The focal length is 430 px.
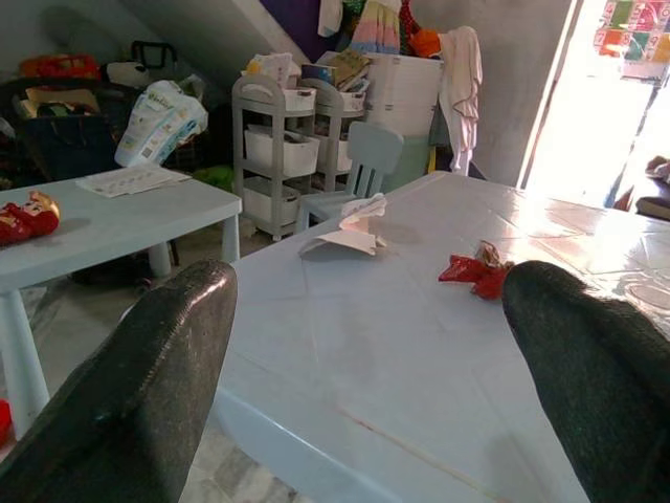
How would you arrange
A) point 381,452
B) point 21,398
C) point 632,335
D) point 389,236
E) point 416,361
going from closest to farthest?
point 632,335
point 381,452
point 416,361
point 389,236
point 21,398

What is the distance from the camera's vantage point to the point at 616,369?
0.216ft

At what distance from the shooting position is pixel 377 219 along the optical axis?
23.23 inches

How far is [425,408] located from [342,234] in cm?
23.2

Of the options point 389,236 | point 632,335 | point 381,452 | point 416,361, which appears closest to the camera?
point 632,335

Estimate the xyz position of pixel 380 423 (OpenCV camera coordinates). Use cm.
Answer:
(2.9, 10.8, 25.7)

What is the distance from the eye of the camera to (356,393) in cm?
27.8

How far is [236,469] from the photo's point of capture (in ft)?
3.27

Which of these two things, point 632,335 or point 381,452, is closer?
point 632,335

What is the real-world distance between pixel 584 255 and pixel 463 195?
25.0 cm

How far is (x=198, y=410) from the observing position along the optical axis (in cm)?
7.9

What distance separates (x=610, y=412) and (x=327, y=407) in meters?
0.22

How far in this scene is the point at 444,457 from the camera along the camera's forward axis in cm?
23.9

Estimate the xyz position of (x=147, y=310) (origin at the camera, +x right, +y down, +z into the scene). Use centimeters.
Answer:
(-3.2, 1.1, 7.2)

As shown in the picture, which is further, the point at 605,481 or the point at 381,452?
the point at 381,452

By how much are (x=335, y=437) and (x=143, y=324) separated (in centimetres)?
20.5

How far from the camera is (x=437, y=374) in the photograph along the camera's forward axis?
0.988ft

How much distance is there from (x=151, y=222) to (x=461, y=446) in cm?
105.3

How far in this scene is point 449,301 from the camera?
15.62 inches

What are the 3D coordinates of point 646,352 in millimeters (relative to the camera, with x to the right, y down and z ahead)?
(48, 16, 65)

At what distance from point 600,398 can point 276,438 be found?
214mm

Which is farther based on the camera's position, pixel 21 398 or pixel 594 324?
pixel 21 398

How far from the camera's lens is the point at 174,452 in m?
0.07
